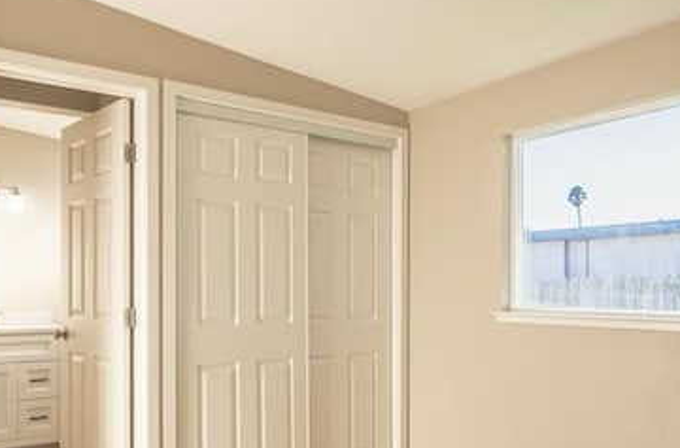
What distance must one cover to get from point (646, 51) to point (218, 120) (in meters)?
1.94

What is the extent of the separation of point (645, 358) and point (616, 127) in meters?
1.05

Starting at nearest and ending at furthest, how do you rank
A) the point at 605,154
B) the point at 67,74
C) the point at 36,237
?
the point at 67,74, the point at 605,154, the point at 36,237

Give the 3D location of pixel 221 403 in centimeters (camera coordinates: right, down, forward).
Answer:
(-61, 92, 303)

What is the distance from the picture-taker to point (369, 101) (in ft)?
12.5

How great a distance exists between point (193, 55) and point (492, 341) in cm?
216

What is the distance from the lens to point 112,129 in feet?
9.86

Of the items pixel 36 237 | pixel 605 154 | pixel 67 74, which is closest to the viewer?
pixel 67 74

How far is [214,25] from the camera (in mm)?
2997

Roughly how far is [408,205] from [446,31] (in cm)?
118

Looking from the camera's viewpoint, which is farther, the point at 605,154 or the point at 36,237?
the point at 36,237

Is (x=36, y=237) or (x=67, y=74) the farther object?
(x=36, y=237)

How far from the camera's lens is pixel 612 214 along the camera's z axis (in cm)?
309

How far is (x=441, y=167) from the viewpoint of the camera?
376cm

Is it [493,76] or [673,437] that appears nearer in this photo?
[673,437]

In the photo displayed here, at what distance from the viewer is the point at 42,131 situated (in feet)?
16.8

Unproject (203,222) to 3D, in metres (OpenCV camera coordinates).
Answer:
(-0.70, -0.01, 3.04)

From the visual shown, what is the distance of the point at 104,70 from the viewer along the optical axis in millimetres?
2765

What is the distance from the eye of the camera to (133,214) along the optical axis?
2911mm

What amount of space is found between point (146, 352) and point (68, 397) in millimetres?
891

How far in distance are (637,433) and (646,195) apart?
1038 mm

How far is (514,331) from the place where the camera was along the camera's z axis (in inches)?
130

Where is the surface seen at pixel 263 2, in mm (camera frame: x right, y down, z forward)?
(-354, -976, 2808)
